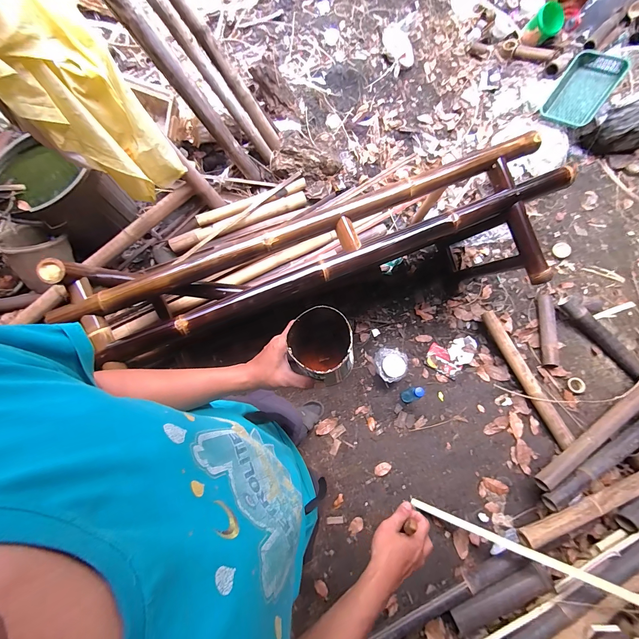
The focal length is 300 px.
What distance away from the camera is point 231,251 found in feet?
3.15

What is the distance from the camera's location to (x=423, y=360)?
1.53 meters

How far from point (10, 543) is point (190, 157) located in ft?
5.84

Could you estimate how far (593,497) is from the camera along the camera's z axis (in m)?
1.21

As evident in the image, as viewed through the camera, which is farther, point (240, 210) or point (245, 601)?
point (240, 210)

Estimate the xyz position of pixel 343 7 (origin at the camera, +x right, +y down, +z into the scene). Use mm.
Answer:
(150, -1969, 1883)

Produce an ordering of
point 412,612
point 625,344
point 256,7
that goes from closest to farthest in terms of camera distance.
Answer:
point 412,612 → point 625,344 → point 256,7

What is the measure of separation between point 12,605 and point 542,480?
1568 millimetres

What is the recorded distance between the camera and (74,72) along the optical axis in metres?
0.88

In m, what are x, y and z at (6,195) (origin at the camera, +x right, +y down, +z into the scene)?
(-1.339, -0.529, 1.276)

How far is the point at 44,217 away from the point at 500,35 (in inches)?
112.46

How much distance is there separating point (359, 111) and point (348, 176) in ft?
1.40

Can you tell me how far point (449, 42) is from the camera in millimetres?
1984

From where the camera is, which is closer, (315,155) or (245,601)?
(245,601)

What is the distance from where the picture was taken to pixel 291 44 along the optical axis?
6.004 feet

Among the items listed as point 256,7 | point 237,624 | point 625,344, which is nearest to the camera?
point 237,624

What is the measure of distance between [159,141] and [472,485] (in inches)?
78.09

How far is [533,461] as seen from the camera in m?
1.36

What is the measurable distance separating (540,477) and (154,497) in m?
1.51

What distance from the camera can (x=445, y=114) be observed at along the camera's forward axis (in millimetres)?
1894

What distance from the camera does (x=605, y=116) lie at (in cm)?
169.8

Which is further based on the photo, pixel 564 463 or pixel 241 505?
pixel 564 463

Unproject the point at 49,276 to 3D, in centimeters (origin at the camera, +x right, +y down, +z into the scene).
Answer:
(-75.7, -11.9, 83.6)
